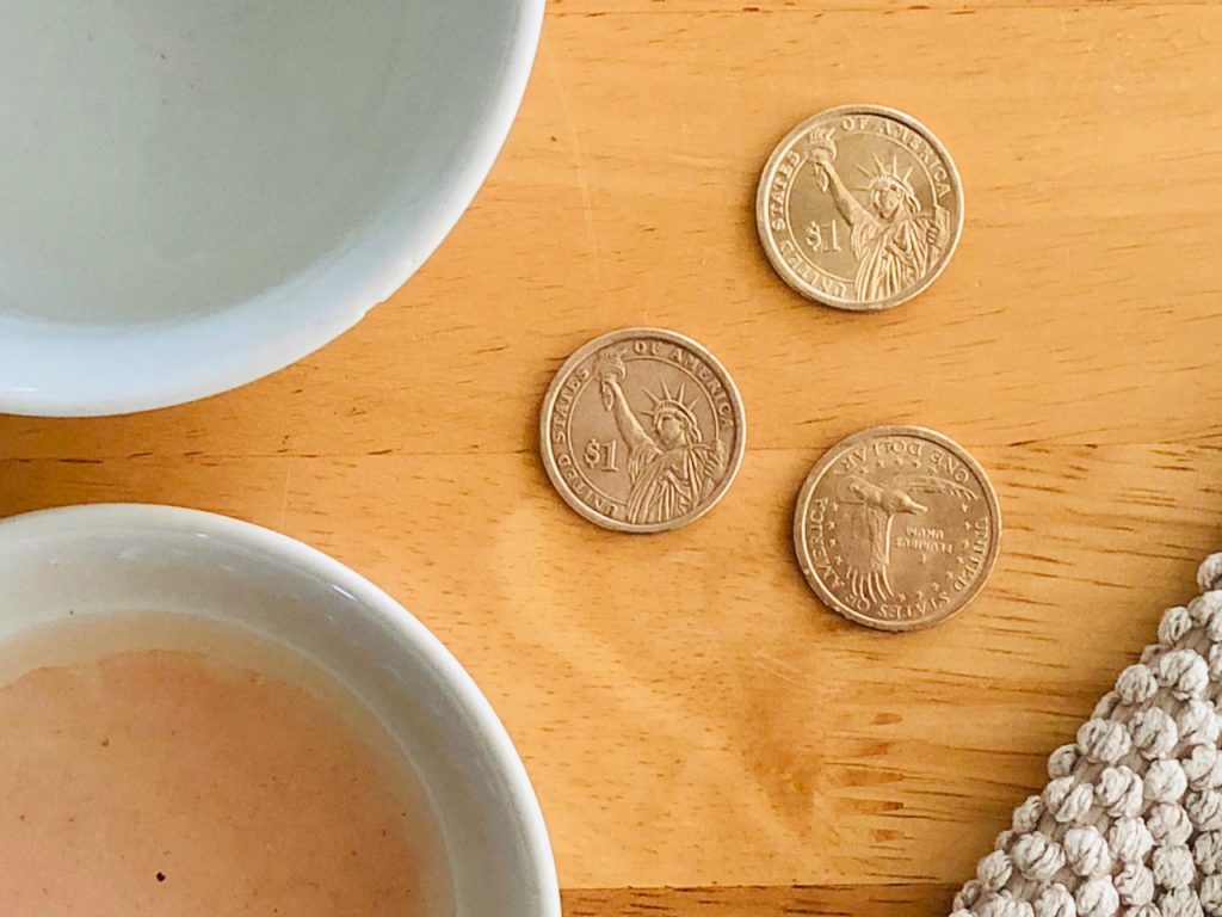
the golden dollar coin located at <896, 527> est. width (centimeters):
2.6
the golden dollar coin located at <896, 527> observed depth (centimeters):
27.0
